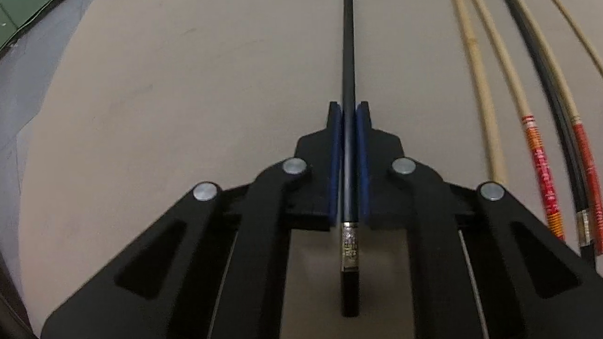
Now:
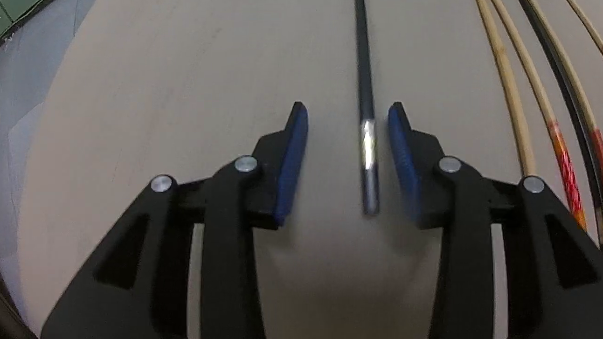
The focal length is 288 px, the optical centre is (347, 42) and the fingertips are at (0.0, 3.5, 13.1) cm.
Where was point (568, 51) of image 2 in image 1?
[550, 42]
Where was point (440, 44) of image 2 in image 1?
[410, 36]
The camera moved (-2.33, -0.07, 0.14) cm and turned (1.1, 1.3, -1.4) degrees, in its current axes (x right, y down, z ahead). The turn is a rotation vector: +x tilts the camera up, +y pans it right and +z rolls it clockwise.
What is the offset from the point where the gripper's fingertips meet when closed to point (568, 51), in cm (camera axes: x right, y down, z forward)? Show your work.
Same point in image 1: (550, 42)
Lens distortion: too large to triangulate
Depth ≈ 16.2 cm
Right of the camera ≈ 15.9 cm
Down from the camera ≈ 0.6 cm
Offset = (right, down, depth) − fingertips = (15.9, 0.6, 16.2) − (0.0, 3.5, 13.1) = (15.9, -2.9, 3.1) cm
Between the fingers? no
